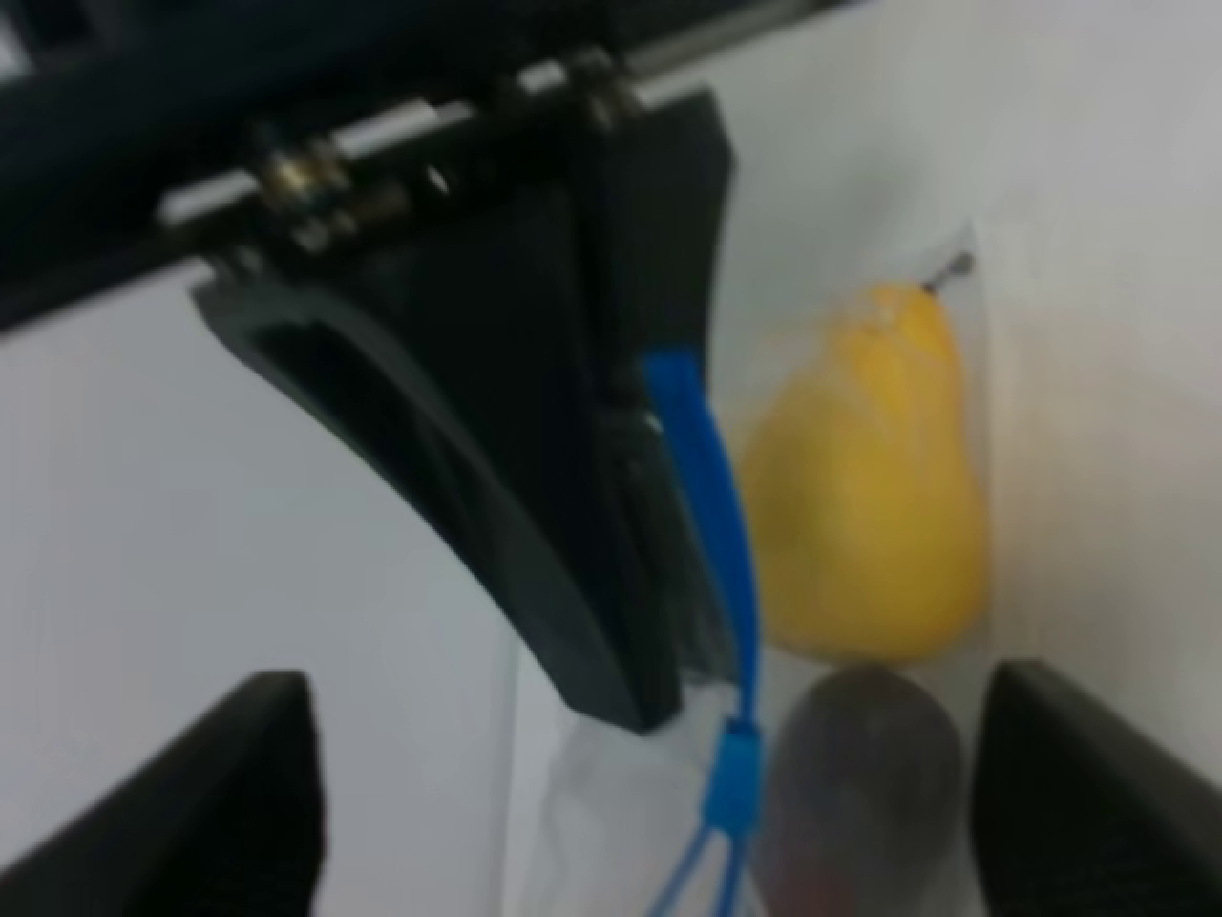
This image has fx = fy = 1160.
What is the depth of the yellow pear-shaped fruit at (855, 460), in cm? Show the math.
Actual span ~ 7.6 cm
Edge pixels: (833, 323), (889, 660)
Apparent span = sqrt((889 - 833)**2 + (660 - 323)**2) = 342 px
Distance = focal length * actual span / apparent span = 1160 * 7.6 / 342 = 25.8 cm
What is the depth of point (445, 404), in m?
0.12
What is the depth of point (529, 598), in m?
0.15
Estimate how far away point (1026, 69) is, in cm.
28.8
